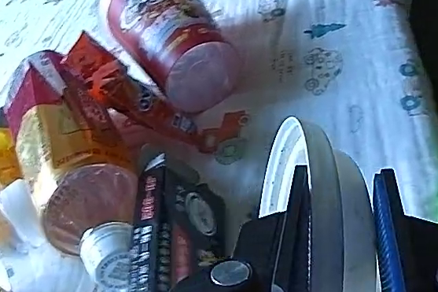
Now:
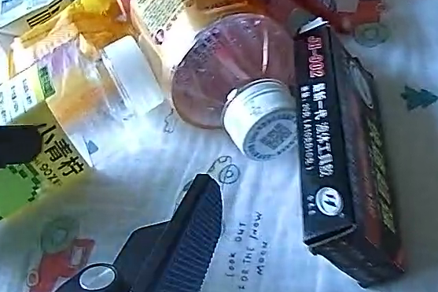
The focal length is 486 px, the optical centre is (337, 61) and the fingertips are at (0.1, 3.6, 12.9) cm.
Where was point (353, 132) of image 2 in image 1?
[170, 270]
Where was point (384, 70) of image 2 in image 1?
[237, 190]
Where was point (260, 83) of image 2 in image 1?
[104, 227]
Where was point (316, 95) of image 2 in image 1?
[143, 238]
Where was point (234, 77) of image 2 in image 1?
[86, 221]
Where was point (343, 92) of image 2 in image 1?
[168, 231]
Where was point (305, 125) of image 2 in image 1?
[133, 266]
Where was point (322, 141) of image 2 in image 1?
[142, 281]
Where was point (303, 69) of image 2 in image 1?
[139, 211]
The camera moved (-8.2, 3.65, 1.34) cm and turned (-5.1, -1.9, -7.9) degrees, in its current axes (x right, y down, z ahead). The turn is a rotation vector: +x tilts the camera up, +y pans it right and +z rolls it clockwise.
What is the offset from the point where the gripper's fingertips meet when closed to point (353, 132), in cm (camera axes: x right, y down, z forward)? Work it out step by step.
Match in image 1: (170, 270)
Lens distortion: too large to triangulate
Depth ≈ 18.3 cm
Right of the camera = (x − centre x) × depth ÷ focal length = (353 − 337) × 18.3 ÷ 486 = 0.6 cm
Down from the camera = (y − centre y) × depth ÷ focal length = (132 − 61) × 18.3 ÷ 486 = 2.7 cm
Offset = (right, down, depth) − fingertips = (0.6, 2.7, 18.3) − (0.1, 3.6, 12.9) = (0.5, -0.9, 5.4) cm
Between the fingers? no
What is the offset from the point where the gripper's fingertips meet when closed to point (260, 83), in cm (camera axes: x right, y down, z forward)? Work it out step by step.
Match in image 1: (104, 227)
Lens distortion: too large to triangulate
Depth ≈ 20.0 cm
Right of the camera = (x − centre x) × depth ÷ focal length = (260 − 337) × 20.0 ÷ 486 = -3.2 cm
Down from the camera = (y − centre y) × depth ÷ focal length = (83 − 61) × 20.0 ÷ 486 = 0.9 cm
Offset = (right, down, depth) − fingertips = (-3.2, 0.9, 20.0) − (0.1, 3.6, 12.9) = (-3.3, -2.7, 7.1) cm
Between the fingers? no
